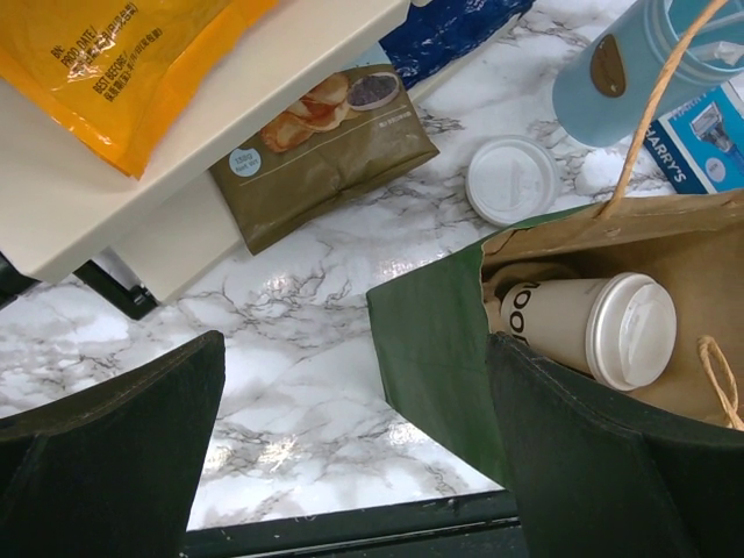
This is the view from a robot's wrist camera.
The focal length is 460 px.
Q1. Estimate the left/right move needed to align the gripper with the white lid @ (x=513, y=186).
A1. Right by 14.8 centimetres.

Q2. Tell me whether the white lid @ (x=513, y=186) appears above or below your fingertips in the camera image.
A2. Above.

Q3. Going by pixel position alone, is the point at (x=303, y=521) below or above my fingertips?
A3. Below.

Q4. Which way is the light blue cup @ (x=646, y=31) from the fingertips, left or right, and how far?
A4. Right by 23.2 centimetres.

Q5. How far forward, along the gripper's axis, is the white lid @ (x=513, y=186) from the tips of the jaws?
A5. Roughly 29.5 centimetres.

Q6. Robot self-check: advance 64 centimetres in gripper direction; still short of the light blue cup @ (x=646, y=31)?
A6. No.

